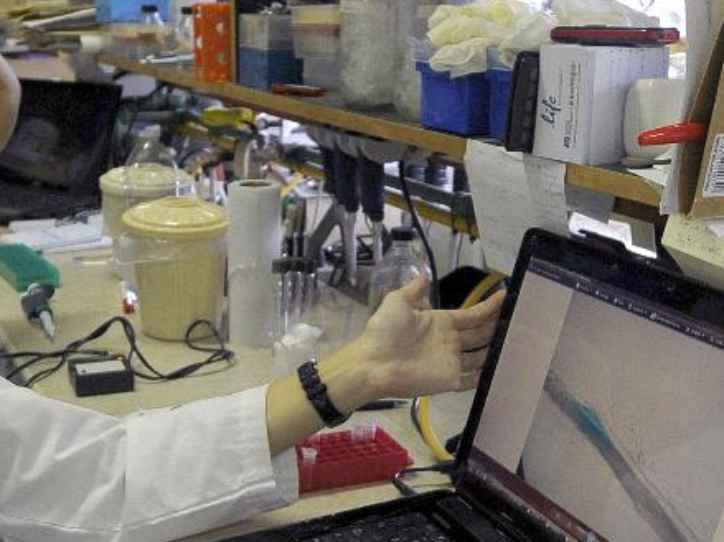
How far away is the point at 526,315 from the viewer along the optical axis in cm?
107

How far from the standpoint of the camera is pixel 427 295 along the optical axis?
1444mm

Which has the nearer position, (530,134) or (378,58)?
(530,134)

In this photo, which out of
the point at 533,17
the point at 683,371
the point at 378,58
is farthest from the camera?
the point at 378,58

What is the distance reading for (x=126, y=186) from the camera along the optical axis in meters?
1.78

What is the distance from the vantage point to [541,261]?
1.06m

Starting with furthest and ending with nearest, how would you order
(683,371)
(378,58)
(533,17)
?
(378,58), (533,17), (683,371)

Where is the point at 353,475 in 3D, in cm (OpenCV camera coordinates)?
(-2, 23, 114)

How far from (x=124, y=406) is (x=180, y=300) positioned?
0.90ft

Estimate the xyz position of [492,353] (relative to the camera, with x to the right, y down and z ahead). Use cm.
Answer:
(13, 9, 110)

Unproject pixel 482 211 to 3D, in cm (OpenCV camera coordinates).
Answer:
(12, -7, 114)

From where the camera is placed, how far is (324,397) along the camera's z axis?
1086 mm

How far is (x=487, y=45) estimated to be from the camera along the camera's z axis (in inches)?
42.7

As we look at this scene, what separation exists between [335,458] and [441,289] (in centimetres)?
44

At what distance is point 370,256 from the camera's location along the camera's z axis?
178 cm

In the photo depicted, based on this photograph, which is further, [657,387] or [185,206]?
[185,206]

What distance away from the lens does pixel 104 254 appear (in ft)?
6.56

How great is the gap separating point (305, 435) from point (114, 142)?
60.7 inches

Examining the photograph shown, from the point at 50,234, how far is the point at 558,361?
4.63ft

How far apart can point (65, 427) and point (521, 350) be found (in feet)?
1.63

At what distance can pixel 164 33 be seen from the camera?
1.98 meters

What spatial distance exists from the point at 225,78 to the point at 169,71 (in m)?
0.30
